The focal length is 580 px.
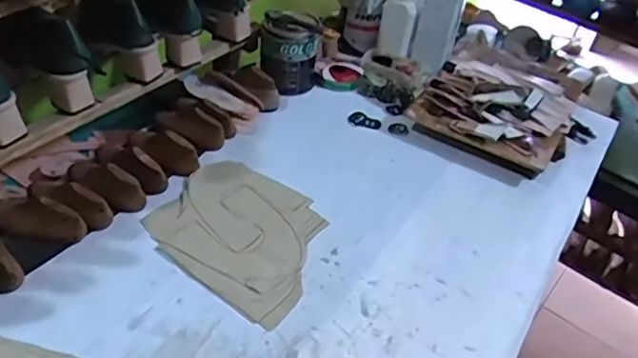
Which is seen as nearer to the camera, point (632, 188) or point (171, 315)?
point (171, 315)

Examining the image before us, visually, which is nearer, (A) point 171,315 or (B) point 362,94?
(A) point 171,315

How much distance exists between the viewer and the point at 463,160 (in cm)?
102.2

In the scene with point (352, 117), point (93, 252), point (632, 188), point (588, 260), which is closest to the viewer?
point (93, 252)

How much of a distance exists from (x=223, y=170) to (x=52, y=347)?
14.83 inches

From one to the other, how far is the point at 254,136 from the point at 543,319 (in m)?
1.206

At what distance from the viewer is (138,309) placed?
729 millimetres

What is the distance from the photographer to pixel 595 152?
1116 mm

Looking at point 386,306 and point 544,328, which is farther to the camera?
point 544,328

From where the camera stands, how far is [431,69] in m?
1.265

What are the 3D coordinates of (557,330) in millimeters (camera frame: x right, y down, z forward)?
(730, 465, 1773)

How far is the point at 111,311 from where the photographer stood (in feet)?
2.371

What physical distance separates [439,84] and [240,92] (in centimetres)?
37.7

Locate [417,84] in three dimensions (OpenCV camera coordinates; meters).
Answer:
(0.201, -0.193, 1.180)

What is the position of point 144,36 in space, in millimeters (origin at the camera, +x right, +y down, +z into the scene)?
(-271, -221, 899)

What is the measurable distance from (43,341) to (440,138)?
69.9cm

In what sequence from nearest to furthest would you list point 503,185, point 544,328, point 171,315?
point 171,315 < point 503,185 < point 544,328

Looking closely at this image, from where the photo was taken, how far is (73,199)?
792 millimetres

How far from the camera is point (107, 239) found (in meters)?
0.824

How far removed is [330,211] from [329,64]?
16.27 inches

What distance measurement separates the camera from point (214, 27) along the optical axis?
1088mm

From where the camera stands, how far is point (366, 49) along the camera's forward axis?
1258 mm

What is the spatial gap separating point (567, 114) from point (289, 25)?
55.8 centimetres
